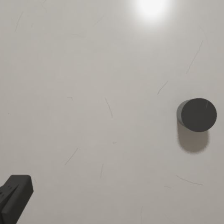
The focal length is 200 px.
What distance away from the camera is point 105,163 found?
0.197m

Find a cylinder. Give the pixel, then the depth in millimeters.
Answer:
(197, 114), 151 millimeters

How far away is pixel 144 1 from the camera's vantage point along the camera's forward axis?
0.186 m

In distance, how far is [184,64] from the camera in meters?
0.180

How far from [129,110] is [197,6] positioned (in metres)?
0.111

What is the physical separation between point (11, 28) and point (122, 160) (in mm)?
176

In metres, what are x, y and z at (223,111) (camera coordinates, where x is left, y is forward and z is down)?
(-0.099, 0.175, 0.000)

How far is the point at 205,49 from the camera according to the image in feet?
0.579

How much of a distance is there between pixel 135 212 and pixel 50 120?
123 mm

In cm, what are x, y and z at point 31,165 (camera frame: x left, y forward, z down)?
(8.3, 21.2, 5.6)

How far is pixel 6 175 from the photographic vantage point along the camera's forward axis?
0.714ft

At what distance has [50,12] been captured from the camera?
20.4 cm

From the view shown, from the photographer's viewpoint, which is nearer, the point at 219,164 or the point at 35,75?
the point at 219,164

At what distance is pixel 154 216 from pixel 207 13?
0.627 feet

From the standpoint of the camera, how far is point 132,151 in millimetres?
191

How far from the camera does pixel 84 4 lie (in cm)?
19.7
